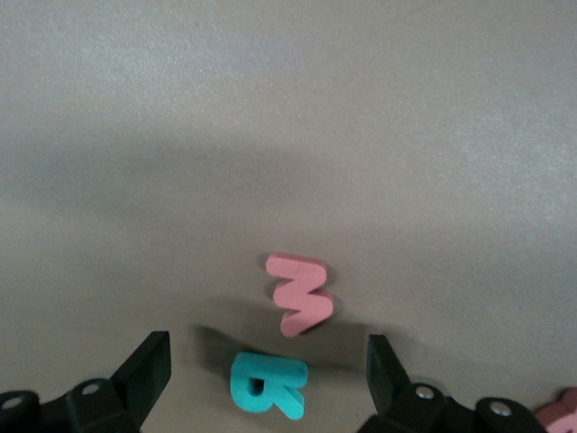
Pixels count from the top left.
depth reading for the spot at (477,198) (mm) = 137
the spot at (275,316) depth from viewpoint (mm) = 156
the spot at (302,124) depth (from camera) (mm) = 140
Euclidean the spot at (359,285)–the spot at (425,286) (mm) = 27
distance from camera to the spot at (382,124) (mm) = 136
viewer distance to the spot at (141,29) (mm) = 141
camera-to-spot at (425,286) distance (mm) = 145
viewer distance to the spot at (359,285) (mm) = 149
